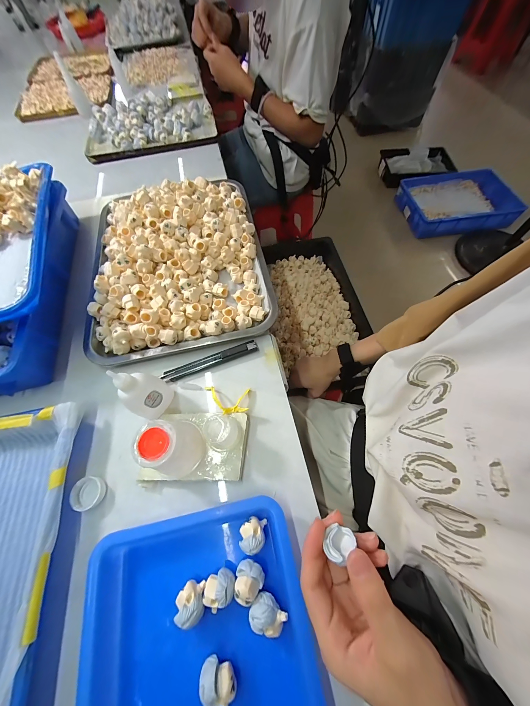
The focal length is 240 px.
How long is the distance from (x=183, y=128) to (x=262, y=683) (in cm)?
85.6

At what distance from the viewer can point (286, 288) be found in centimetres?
66.3

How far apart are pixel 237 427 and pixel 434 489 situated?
0.183 meters

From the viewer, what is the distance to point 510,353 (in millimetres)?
171

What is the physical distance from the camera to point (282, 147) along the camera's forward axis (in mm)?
749

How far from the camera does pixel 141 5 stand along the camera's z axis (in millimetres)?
765

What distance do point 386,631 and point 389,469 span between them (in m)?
0.107

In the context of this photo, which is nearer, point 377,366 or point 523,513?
point 523,513

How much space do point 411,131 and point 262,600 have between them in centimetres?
287.1

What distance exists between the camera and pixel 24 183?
0.341m

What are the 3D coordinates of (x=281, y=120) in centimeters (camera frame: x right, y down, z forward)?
(4.5, -63.7, 65.9)

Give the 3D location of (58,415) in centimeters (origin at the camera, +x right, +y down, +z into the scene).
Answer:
(-22.6, 6.8, 26.4)

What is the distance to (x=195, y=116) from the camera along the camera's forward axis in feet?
1.863

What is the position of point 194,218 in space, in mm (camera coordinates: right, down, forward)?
(-111, -212, 380)

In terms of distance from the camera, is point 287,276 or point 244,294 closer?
point 244,294

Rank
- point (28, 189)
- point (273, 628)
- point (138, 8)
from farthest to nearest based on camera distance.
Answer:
point (138, 8) > point (28, 189) > point (273, 628)

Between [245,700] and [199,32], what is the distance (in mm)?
1155

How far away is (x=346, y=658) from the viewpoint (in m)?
0.150

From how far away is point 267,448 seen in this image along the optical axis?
0.881 feet

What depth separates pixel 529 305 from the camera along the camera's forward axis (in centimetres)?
16.6

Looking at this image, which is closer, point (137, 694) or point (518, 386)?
point (518, 386)

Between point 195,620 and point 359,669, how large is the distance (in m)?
0.125

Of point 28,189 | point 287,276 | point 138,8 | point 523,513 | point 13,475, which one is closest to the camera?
point 523,513
